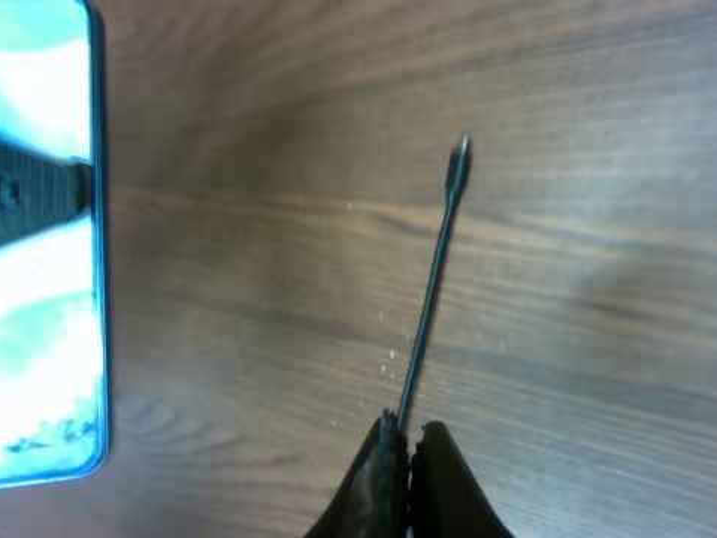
What's the range from the camera to the phone, in inches?
5.8 inches
sideways offset the phone vs gripper
In inches, please.
4.8 inches left
